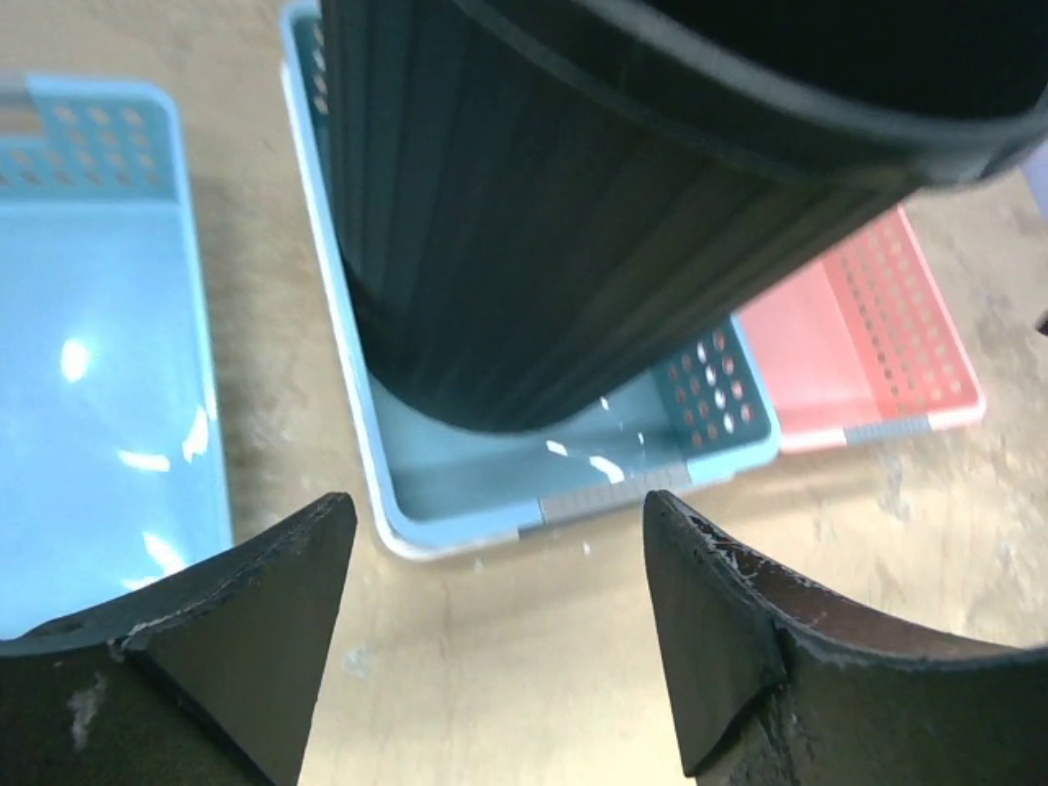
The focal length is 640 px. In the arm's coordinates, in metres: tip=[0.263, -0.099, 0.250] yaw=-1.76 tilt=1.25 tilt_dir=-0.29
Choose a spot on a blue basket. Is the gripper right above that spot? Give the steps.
Blue basket: pixel (110, 457)
Where the gripper would land: (380, 602)
Error right in the image ~ -0.148 m
Error up in the image ~ 0.068 m
Image right, in the arm's axes = (cos(yaw), sin(yaw)) = (cos(-1.76), sin(-1.76)) = (-0.188, -0.982)
Image up, in the arm's axes = (-sin(yaw), cos(yaw)) = (0.982, -0.188)
Move = error right * image right + error up * image up = -0.148 * (-0.188, -0.982) + 0.068 * (0.982, -0.188) = (0.095, 0.133) m
Goal = tip + move = (0.263, -0.099) + (0.095, 0.133) = (0.358, 0.034) m
Distance to move = sqrt(0.095**2 + 0.133**2) = 0.163 m
Lined up (within 0.02 m)? 0.163 >= 0.02, so no
